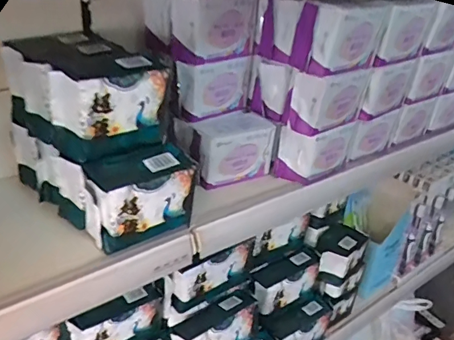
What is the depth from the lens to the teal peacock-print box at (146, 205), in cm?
48.9
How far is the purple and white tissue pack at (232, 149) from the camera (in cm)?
62.8
